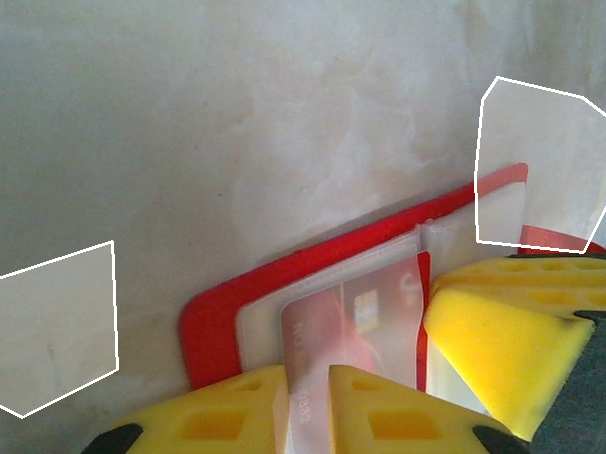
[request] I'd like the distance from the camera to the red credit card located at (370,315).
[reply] about 108 millimetres
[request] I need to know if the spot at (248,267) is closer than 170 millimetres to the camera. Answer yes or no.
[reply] yes
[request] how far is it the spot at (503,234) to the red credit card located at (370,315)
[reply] about 88 millimetres
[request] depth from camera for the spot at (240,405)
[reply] about 70 millimetres
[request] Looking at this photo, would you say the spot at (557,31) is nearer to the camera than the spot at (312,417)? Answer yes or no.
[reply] no
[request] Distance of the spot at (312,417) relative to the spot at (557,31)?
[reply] about 186 millimetres
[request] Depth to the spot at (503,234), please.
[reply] about 165 millimetres
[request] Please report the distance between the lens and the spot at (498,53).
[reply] about 142 millimetres
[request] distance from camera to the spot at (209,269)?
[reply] about 78 millimetres
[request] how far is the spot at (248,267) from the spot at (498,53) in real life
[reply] about 120 millimetres
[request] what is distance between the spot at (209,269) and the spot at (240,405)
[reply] about 26 millimetres
